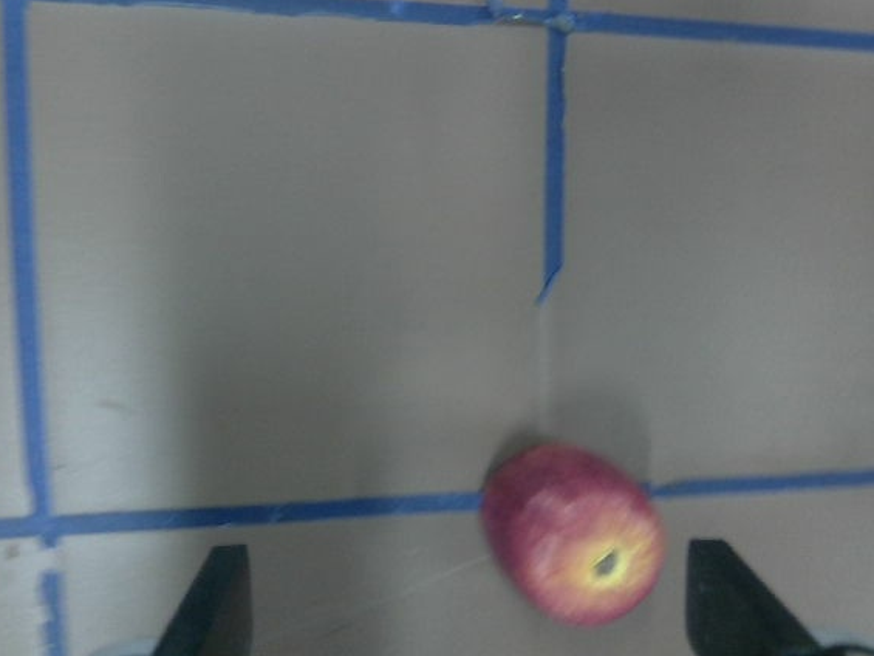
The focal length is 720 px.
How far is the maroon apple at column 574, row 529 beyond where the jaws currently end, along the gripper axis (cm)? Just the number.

13.8

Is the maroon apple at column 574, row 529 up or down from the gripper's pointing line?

down

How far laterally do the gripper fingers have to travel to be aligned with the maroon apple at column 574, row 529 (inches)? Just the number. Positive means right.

2.2

